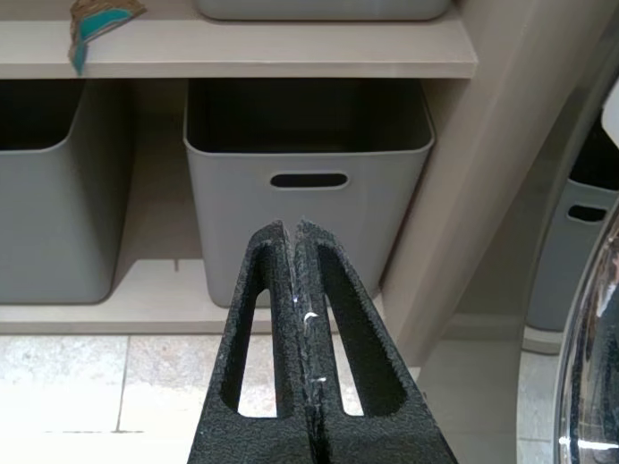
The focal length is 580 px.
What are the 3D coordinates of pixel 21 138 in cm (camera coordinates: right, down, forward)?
(-44.9, -14.7, 86.7)

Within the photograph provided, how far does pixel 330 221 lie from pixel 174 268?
290 millimetres

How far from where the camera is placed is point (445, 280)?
667mm

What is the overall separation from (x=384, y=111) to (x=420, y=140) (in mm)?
139

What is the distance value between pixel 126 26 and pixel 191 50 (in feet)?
0.230

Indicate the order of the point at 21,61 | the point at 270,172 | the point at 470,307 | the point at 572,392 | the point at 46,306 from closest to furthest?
the point at 572,392 → the point at 21,61 → the point at 470,307 → the point at 270,172 → the point at 46,306

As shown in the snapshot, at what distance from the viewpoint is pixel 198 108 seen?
26.14 inches

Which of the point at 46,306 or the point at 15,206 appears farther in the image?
the point at 46,306

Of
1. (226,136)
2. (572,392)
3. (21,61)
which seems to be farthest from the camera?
(226,136)

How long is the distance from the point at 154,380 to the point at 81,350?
11.6 centimetres

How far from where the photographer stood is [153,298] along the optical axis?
31.96 inches

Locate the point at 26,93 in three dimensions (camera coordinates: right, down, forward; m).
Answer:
(-0.413, -0.203, 0.816)

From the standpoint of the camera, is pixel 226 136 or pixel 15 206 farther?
pixel 226 136

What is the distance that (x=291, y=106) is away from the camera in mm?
835

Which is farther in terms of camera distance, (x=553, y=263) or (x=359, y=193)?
(x=359, y=193)

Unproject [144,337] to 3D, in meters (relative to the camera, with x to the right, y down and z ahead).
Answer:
(-0.238, 0.151, 0.812)

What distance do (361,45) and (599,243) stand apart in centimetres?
27.2

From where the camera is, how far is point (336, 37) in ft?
1.719

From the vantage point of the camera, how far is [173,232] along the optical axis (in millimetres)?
892

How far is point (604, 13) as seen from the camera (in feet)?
1.204

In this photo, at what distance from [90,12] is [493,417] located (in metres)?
0.466

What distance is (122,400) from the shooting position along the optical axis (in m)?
0.745

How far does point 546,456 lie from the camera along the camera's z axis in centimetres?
37.9
